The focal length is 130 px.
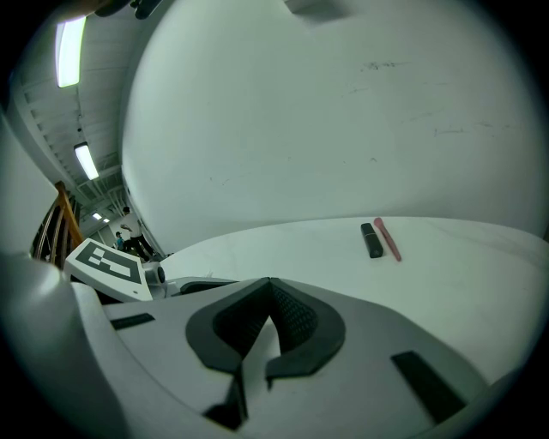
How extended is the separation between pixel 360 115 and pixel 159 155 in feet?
3.302

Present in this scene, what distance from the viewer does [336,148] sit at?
0.244 metres

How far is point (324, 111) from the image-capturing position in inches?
8.58

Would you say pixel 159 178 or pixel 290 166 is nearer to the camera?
pixel 290 166

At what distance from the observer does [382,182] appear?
0.745ft

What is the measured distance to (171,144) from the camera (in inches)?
19.88

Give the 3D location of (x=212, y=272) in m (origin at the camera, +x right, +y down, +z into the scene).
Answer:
(-0.152, 0.139, 0.293)

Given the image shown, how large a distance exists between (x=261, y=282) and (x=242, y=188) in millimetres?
362

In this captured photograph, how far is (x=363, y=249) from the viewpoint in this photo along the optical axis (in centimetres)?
19.7

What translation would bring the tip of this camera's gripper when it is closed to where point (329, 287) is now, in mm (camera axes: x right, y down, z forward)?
(88, 49, 57)

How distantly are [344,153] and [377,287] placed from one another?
0.833 ft

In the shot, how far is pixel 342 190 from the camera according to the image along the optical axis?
27.9 centimetres

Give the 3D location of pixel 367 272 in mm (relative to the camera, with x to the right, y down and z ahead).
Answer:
(138, 82, 157)

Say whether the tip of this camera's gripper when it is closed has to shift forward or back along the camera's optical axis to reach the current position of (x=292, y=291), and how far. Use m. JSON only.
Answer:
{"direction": "back", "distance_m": 0.023}

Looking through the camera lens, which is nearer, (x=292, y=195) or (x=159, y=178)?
(x=292, y=195)

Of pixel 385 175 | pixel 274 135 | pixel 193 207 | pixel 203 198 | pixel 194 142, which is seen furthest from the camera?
pixel 193 207

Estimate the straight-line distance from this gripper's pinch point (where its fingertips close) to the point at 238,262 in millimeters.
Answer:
211

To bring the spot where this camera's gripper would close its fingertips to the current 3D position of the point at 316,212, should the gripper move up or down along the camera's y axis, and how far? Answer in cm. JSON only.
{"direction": "up", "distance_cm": 6.5}

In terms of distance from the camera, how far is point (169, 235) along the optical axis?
1.209 meters

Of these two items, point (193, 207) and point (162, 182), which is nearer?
point (193, 207)

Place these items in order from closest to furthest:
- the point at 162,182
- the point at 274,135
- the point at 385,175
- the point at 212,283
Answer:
the point at 212,283 < the point at 385,175 < the point at 274,135 < the point at 162,182

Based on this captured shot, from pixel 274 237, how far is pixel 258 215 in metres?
0.120

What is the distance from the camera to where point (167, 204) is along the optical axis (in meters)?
0.839

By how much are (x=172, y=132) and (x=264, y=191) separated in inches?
22.19

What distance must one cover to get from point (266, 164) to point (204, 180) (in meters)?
0.307

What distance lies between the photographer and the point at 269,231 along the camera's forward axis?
38.3cm

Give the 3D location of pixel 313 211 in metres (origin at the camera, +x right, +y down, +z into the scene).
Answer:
(0.108, -0.014, 0.338)
